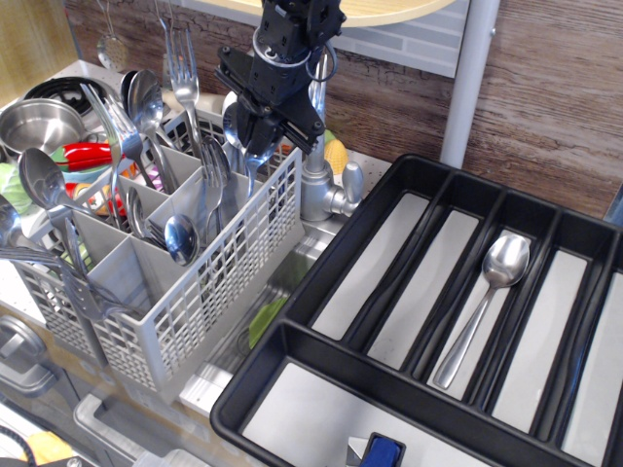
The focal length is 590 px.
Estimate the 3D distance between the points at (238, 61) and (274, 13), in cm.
7.8
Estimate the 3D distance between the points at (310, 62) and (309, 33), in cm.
5.3
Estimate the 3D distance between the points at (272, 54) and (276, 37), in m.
0.012
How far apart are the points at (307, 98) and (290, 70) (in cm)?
3.9
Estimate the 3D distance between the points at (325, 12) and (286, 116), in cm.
8.5
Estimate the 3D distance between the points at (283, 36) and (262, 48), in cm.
2.0
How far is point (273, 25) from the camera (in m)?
0.381
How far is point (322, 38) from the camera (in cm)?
39.1
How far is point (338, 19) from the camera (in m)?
0.389
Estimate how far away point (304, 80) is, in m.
0.440
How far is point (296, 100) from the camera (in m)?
0.439
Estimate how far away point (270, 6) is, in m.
0.373
